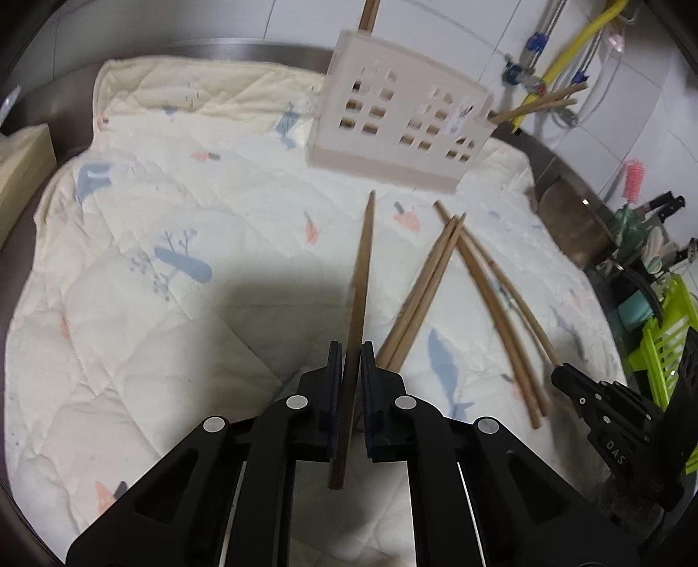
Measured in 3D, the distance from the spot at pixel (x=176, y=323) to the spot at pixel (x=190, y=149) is 0.190 m.
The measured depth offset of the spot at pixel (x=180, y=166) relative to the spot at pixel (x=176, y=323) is 0.069 m.
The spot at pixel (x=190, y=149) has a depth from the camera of 0.210 m.
